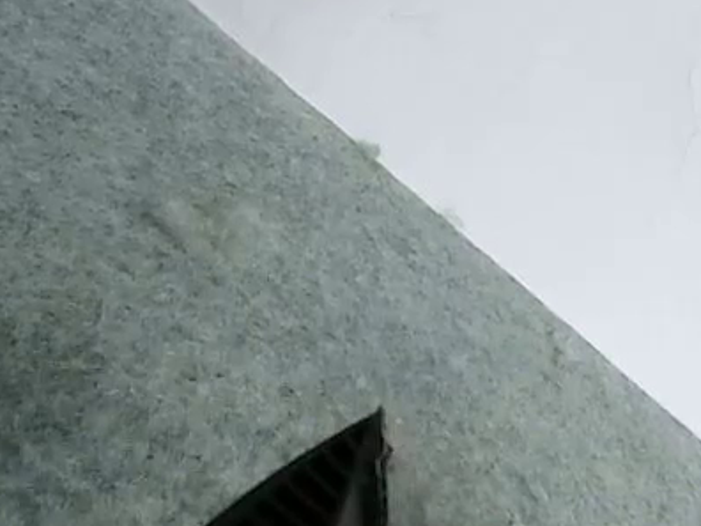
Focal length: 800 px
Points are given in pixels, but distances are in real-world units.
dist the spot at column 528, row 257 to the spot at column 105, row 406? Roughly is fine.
30 cm

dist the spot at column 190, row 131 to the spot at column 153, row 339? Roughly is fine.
12 cm

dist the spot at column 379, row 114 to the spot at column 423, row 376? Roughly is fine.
17 cm

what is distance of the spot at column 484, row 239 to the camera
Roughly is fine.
46 cm

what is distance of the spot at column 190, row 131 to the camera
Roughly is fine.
35 cm

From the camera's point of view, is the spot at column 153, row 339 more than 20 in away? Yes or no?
No

